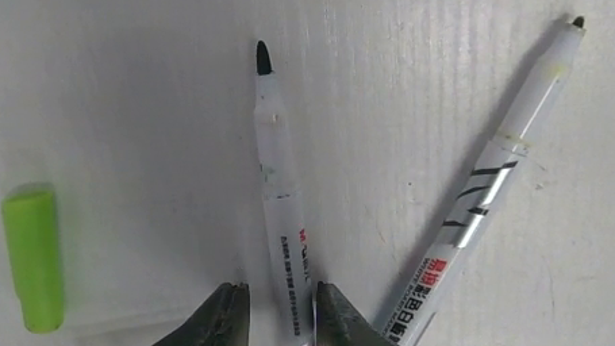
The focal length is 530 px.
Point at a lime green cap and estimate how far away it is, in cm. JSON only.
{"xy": [29, 211], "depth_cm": 13.4}
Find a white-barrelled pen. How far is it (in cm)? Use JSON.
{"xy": [506, 150], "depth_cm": 12.5}
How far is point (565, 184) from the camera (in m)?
0.134
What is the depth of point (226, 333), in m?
0.103
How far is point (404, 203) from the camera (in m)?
0.138
